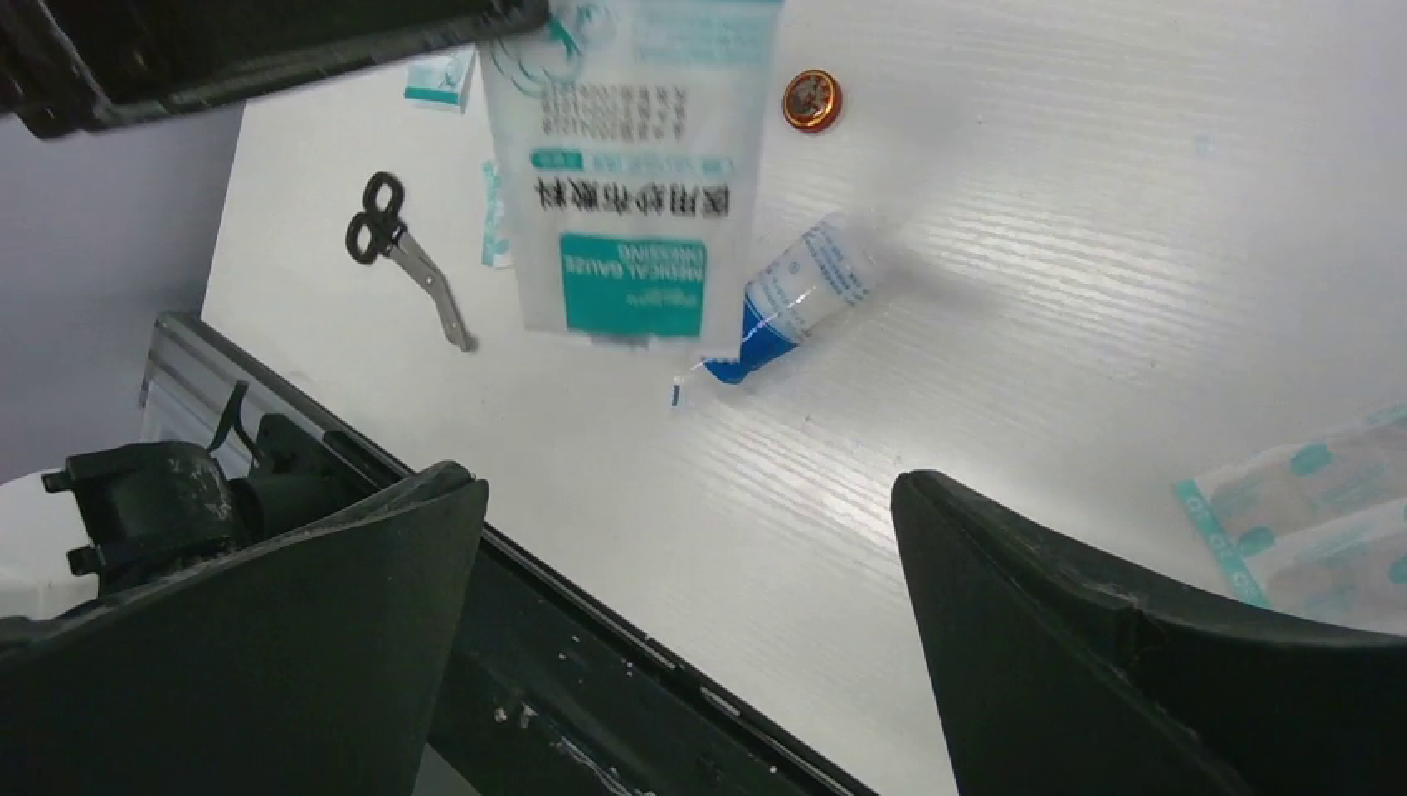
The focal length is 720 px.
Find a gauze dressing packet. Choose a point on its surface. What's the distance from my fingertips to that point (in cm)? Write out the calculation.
Where the fingertips would meet: at (686, 482), depth ≈ 14.9 cm
Gauze dressing packet: at (628, 90), depth ≈ 14.4 cm
Ahead = object depth − fingertip depth = 14.4 − 14.9 = -0.5 cm
Right of the fingertips ≈ -1.2 cm
Down from the fingertips ≈ -8.0 cm
Total distance = √(ahead² + right² + down²) = √((-0.5)² + (-1.2)² + (-8.0)²) = 8.1 cm
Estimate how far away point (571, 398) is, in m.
0.39
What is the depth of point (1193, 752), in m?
0.06
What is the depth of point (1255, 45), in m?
0.24
